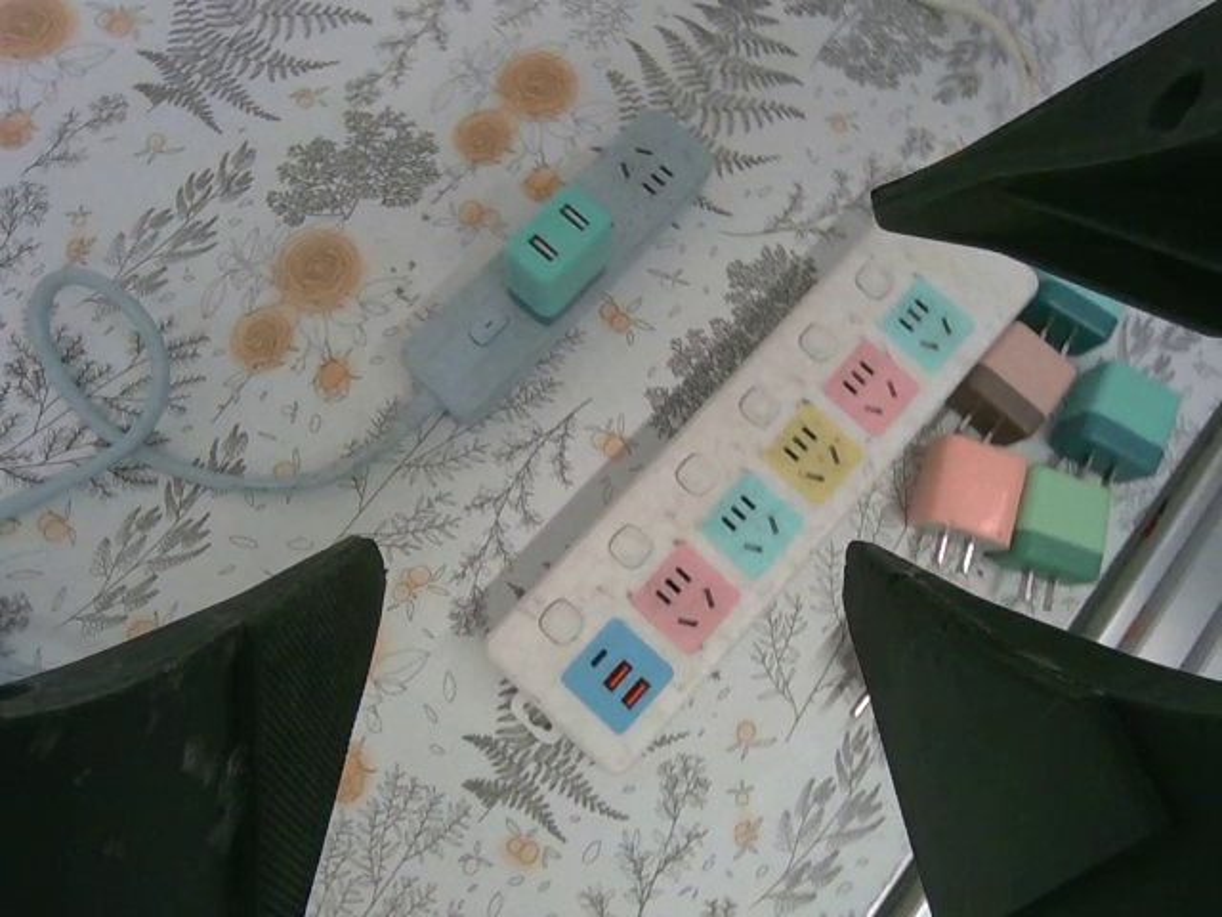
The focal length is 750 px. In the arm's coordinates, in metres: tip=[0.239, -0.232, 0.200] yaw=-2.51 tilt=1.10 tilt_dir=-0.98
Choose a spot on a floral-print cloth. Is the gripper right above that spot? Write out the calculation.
Floral-print cloth: at (231, 115)
Spot straight below the gripper: (582, 593)
Offset right in the picture ≈ -0.176 m
Offset up in the picture ≈ 0.233 m
Picture right, in the arm's axes = (cos(yaw), sin(yaw)) = (cos(-2.51), sin(-2.51)) = (-0.807, -0.590)
Picture up, in the arm's axes = (-sin(yaw), cos(yaw)) = (0.590, -0.807)
Move = offset right × picture right + offset up × picture up = -0.176 × (-0.807, -0.590) + 0.233 × (0.590, -0.807) = (0.280, -0.084) m
New position = tip + move = (0.239, -0.232) + (0.280, -0.084) = (0.519, -0.316) m
Length of the move = √(0.280² + (-0.084)²) = 0.292 m
Lined up (within 0.02 m)? 0.292 ≥ 0.02, so no
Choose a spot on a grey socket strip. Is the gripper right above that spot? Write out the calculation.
Grey socket strip: at (640, 170)
Spot straight below the gripper: (582, 593)
Offset right in the picture ≈ 0.024 m
Offset up in the picture ≈ 0.194 m
Picture right, in the arm's axes = (cos(yaw), sin(yaw)) = (cos(-2.51), sin(-2.51)) = (-0.807, -0.590)
Picture up, in the arm's axes = (-sin(yaw), cos(yaw)) = (0.590, -0.807)
Move = offset right × picture right + offset up × picture up = 0.024 × (-0.807, -0.590) + 0.194 × (0.590, -0.807) = (0.095, -0.171) m
New position = tip + move = (0.239, -0.232) + (0.095, -0.171) = (0.334, -0.403) m
Length of the move = √(0.095² + (-0.171)²) = 0.196 m
Lined up (within 0.02 m)? 0.196 ≥ 0.02, so no
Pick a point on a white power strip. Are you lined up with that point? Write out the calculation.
White power strip: at (764, 405)
Spot straight below the gripper: (582, 593)
Offset right in the picture ≈ 0.078 m
Offset up in the picture ≈ 0.082 m
Picture right, in the arm's axes = (cos(yaw), sin(yaw)) = (cos(-2.51), sin(-2.51)) = (-0.807, -0.590)
Picture up, in the arm's axes = (-sin(yaw), cos(yaw)) = (0.590, -0.807)
Move = offset right × picture right + offset up × picture up = 0.078 × (-0.807, -0.590) + 0.082 × (0.590, -0.807) = (-0.015, -0.112) m
New position = tip + move = (0.239, -0.232) + (-0.015, -0.112) = (0.224, -0.344) m
Length of the move = √((-0.015)² + (-0.112)²) = 0.113 m
Lined up (within 0.02 m)? 0.113 ≥ 0.02, so no
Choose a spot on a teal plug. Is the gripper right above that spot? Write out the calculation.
Teal plug: at (556, 251)
Spot straight below the gripper: (582, 593)
Offset right in the picture ≈ -0.014 m
Offset up in the picture ≈ 0.128 m
Picture right, in the arm's axes = (cos(yaw), sin(yaw)) = (cos(-2.51), sin(-2.51)) = (-0.807, -0.590)
Picture up, in the arm's axes = (-sin(yaw), cos(yaw)) = (0.590, -0.807)
Move = offset right × picture right + offset up × picture up = -0.014 × (-0.807, -0.590) + 0.128 × (0.590, -0.807) = (0.087, -0.095) m
New position = tip + move = (0.239, -0.232) + (0.087, -0.095) = (0.326, -0.327) m
Length of the move = √(0.087² + (-0.095)²) = 0.129 m
Lined up (within 0.02 m)? 0.129 ≥ 0.02, so no
